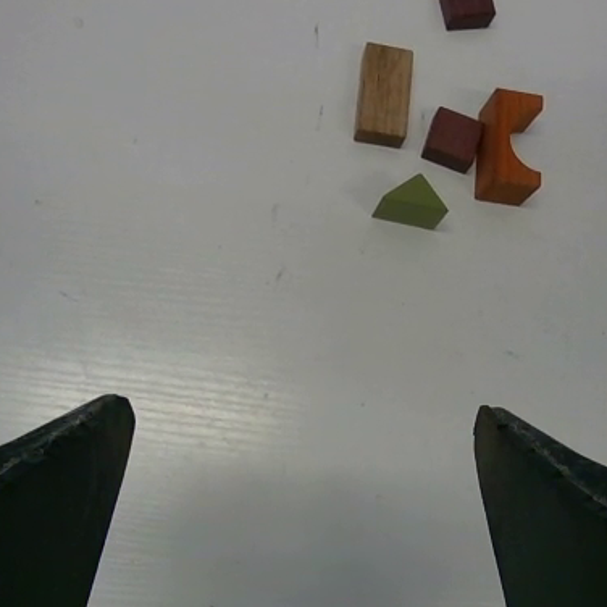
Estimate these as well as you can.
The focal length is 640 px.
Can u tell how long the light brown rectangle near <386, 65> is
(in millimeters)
Around 60 millimeters
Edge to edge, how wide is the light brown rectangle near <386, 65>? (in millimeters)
Around 30 millimeters
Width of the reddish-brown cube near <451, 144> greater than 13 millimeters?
Yep
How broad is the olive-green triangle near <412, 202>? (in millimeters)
Around 30 millimeters
